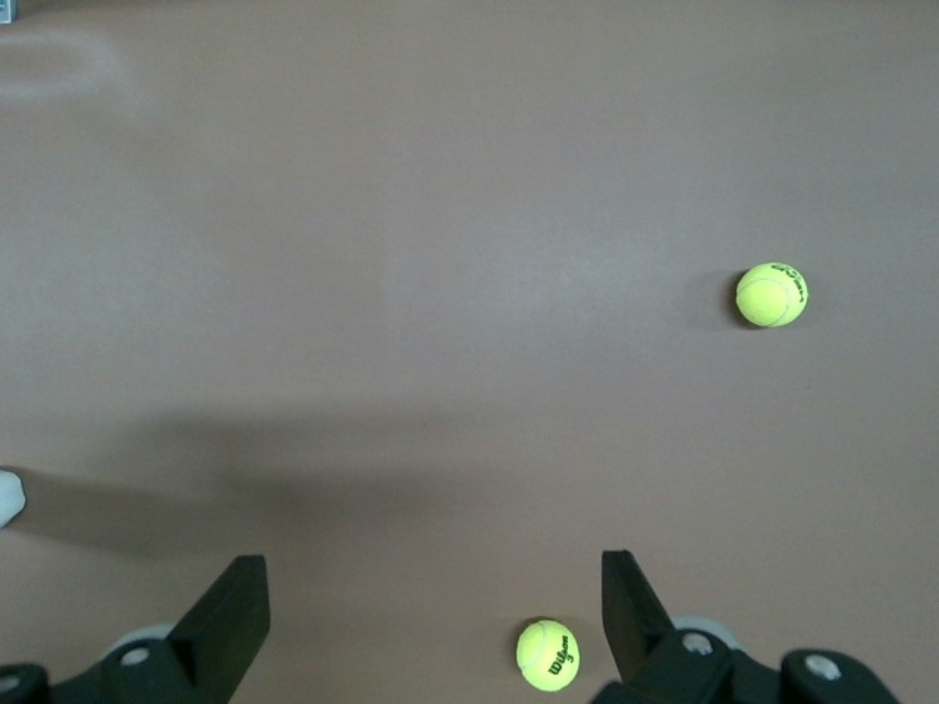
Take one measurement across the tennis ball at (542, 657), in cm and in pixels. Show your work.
Actual span ≈ 6.6 cm
Endpoints: (521, 668), (576, 641)
Apparent span = √((576 - 521)² + (668 - 641)²) = 61 px
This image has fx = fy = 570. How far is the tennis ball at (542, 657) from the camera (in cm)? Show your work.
Distance = focal length × actual span / apparent span = 570 × 6.6 / 61 = 61.7 cm
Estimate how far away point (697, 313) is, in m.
0.625
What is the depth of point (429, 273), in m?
0.630
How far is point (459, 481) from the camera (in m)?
0.643
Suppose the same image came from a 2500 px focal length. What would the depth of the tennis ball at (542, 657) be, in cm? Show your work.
Distance = focal length × actual span / apparent span = 2500 × 6.6 / 61 = 270.5 cm
